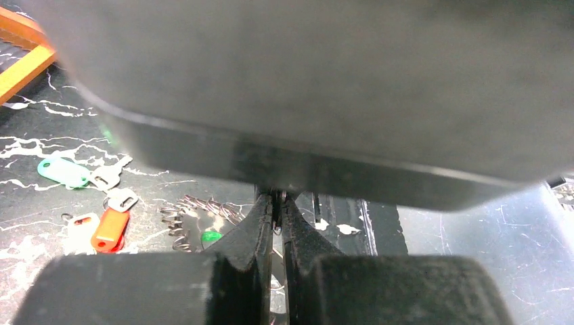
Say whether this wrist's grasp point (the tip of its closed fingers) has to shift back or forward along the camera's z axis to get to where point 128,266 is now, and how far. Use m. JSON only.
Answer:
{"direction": "back", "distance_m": 0.117}

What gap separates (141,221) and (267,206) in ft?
0.706

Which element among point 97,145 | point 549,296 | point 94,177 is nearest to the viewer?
point 94,177

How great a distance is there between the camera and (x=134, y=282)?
0.031m

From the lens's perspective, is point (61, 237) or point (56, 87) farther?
point (56, 87)

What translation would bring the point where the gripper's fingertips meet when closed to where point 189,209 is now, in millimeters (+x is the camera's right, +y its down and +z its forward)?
(-95, 29, 159)

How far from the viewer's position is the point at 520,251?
447 millimetres

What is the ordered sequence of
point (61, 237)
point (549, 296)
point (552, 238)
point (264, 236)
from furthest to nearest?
point (552, 238)
point (549, 296)
point (61, 237)
point (264, 236)

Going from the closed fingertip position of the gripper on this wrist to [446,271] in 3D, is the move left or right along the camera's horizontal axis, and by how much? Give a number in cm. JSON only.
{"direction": "right", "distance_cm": 2.1}

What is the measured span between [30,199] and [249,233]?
0.281m

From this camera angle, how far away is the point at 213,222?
309mm

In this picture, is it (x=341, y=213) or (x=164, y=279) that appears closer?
(x=164, y=279)

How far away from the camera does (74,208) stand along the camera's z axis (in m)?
0.273

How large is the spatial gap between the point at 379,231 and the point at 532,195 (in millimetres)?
375

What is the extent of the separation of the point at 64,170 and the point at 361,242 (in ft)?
1.089

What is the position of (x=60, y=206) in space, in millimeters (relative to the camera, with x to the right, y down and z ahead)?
(-207, 39, 270)

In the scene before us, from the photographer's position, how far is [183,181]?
1.057 ft

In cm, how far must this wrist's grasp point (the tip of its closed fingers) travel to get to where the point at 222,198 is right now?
18.9

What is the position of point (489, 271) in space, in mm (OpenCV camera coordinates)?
(292, 148, 405)

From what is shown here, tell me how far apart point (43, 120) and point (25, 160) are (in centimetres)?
4.9

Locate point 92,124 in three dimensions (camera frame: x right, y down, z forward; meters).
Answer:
(-0.210, -0.045, 0.321)

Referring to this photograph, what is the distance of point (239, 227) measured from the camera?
9.8 centimetres

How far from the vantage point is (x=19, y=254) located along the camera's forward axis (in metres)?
0.242

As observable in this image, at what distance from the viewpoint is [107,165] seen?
30.4 centimetres

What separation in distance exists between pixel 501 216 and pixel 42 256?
60.7cm

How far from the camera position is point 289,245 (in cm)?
8.4
